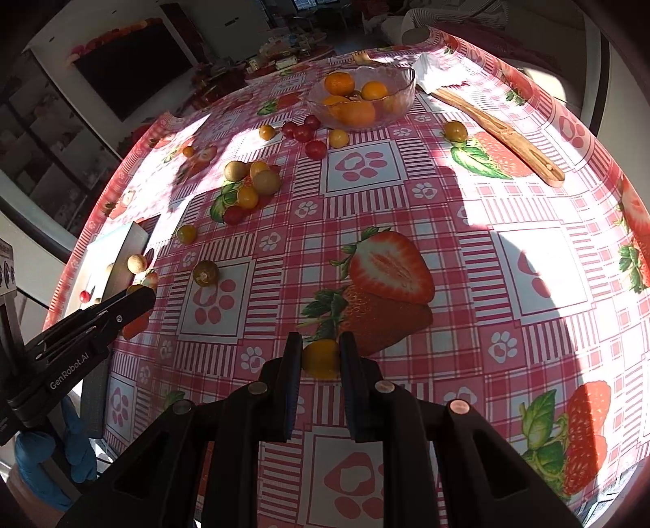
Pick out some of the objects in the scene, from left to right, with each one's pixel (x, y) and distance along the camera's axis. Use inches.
- orange fruit: [186, 234], 8.9 in
- red cherry tomato: [234, 215], 8.4 in
- orange fruit: [248, 198], 8.5 in
- orange fruit: [256, 167], 8.9 in
- orange fruit: [266, 132], 10.9 in
- red cherry tomato: [288, 129], 10.1 in
- red cherry tomato: [303, 133], 9.6 in
- red cherry tomato: [311, 120], 9.9 in
- red cherry tomato: [315, 150], 8.6 in
- orange fruit: [320, 359], 4.2 in
- orange fruit: [338, 138], 8.6 in
- orange fruit: [340, 83], 8.9 in
- orange fruit: [358, 113], 7.8 in
- orange fruit: [372, 90], 8.9 in
- pink glass bowl: [399, 82], 8.8 in
- orange fruit: [454, 131], 7.0 in

